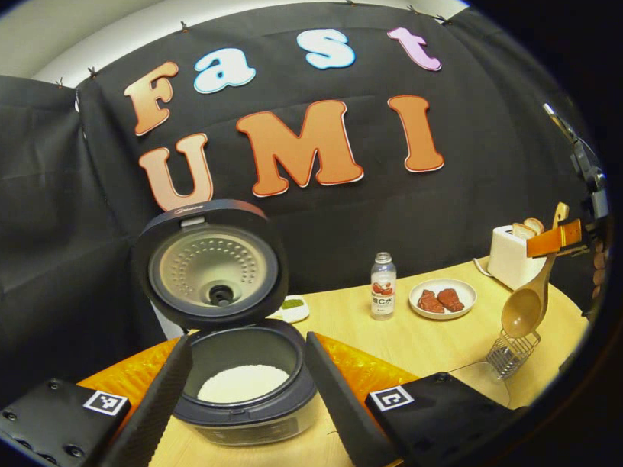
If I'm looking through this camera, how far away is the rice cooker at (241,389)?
34.2 cm
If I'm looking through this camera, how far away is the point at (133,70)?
65.6 cm
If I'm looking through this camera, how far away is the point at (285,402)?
23.6 cm
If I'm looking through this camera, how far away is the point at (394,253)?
83.8 cm
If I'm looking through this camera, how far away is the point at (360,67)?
67.3 cm
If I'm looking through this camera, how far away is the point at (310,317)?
70.5 cm
